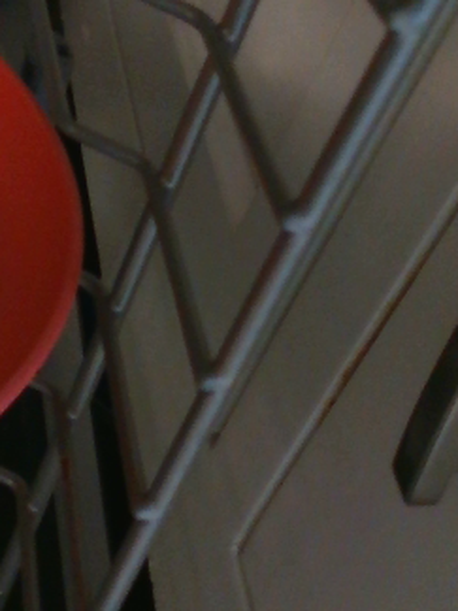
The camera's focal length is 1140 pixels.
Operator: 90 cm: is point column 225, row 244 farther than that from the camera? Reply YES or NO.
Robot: NO
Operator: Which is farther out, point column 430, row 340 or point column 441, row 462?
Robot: point column 430, row 340
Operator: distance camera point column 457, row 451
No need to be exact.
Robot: 23 cm
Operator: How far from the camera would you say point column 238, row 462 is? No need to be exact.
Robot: 37 cm
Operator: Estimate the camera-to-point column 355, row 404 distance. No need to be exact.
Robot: 31 cm
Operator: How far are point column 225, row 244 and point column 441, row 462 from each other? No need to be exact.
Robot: 17 cm
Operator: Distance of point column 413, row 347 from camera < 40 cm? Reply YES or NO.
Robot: YES
